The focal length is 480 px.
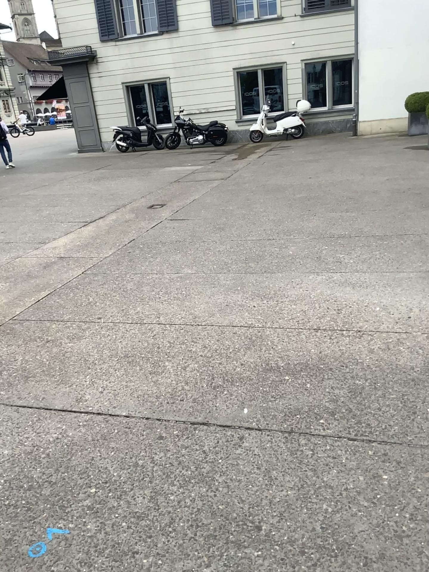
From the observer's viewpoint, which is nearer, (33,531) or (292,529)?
(292,529)

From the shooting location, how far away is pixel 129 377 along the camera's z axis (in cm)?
297

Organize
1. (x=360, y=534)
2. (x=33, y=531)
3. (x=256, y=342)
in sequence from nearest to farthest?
(x=360, y=534)
(x=33, y=531)
(x=256, y=342)

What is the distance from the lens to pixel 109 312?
3957mm

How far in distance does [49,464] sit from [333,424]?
140 cm

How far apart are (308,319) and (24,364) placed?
202 cm

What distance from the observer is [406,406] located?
7.79ft

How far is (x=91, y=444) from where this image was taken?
2416mm

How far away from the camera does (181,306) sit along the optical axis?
12.8 feet

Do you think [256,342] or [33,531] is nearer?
[33,531]

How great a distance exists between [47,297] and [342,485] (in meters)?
3.33

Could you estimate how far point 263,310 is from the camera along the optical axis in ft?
12.0

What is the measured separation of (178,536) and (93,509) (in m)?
0.42

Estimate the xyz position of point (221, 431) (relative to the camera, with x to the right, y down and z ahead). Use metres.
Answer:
(0.04, 0.76, 2.39)

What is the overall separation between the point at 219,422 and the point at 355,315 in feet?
4.74

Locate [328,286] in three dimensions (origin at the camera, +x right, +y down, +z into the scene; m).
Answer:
(0.96, 0.05, 3.96)

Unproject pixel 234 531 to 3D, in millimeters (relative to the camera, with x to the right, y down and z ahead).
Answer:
(81, 967, 1825)

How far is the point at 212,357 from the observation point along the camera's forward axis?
3.06 m

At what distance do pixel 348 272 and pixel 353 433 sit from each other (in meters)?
2.15

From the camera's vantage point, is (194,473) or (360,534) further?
(194,473)

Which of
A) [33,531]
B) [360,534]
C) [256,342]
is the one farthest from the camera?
[256,342]

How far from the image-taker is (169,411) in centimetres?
259

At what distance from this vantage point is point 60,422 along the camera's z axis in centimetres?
262
